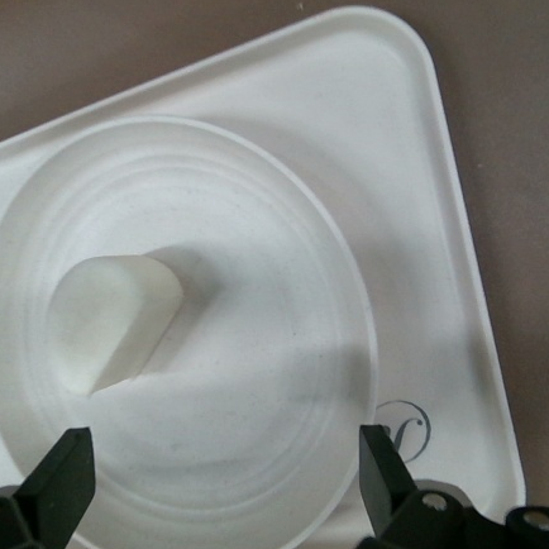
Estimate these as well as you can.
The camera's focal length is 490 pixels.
[request] Moving the plate at (180, 334) which way, right or left, would make it more off-centre in the picture?
a. right
b. left
[reply] b.
[request] If air were blown at the plate at (180, 334) from the photo's middle outward, which way would the plate at (180, 334) be pushed, left or right?
a. left
b. right
[reply] a.
